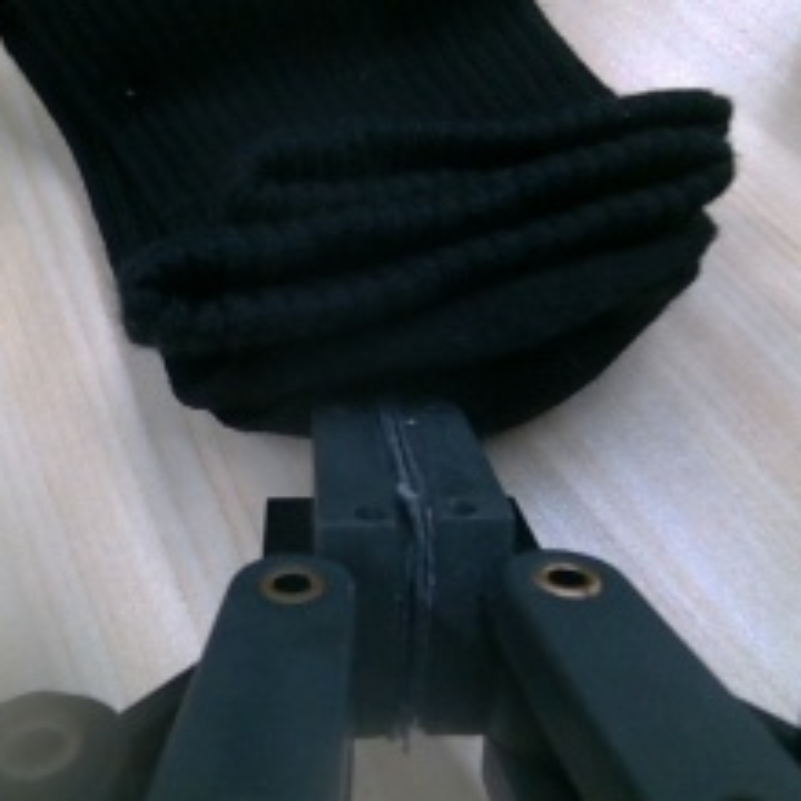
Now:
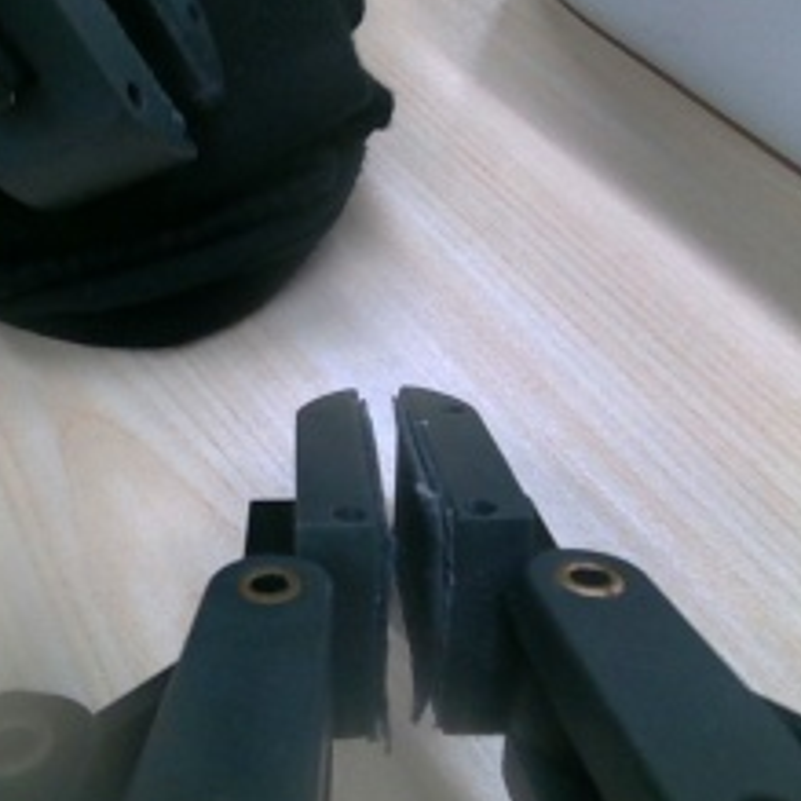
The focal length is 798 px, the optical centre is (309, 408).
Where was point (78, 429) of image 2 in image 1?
hidden
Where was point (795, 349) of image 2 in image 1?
out of view
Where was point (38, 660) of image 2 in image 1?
hidden
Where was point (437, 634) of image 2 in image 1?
on the gripper
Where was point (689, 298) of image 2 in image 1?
out of view
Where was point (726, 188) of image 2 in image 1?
out of view
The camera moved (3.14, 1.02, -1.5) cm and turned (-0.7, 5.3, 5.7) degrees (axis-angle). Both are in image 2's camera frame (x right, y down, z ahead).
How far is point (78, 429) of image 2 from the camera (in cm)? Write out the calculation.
In image 1: hidden, so can't triangulate
Estimated depth ~ 13.0 cm
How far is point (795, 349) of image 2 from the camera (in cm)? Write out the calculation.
In image 1: out of view, so can't triangulate
Estimated depth ~ 13.1 cm
